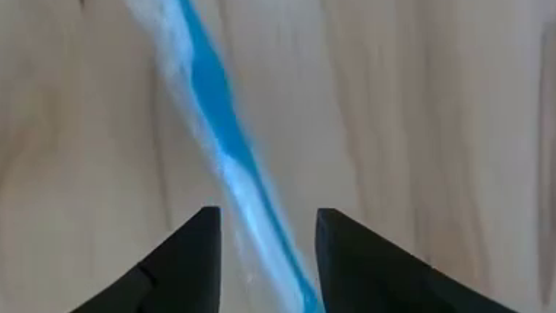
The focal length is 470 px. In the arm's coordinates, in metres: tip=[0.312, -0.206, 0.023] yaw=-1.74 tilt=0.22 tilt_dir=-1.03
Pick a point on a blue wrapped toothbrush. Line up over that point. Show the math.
Blue wrapped toothbrush: pixel (210, 114)
Going straight down, the gripper lands at: (240, 182)
Gap right in the image ≈ -0.010 m
Gap up in the image ≈ 0.021 m
Image right, in the arm's axes = (cos(yaw), sin(yaw)) = (cos(-1.74), sin(-1.74)) = (-0.168, -0.986)
Image up, in the arm's axes = (-sin(yaw), cos(yaw)) = (0.986, -0.168)
Move = gap right × image right + gap up × image up = -0.010 × (-0.168, -0.986) + 0.021 × (0.986, -0.168) = (0.022, 0.006) m
Target = tip + move = (0.312, -0.206) + (0.022, 0.006) = (0.334, -0.200) m
Length of the move = √(0.022² + 0.006²) = 0.023 m
Lined up already (within 0.02 m)? 0.023 ≥ 0.02, so no
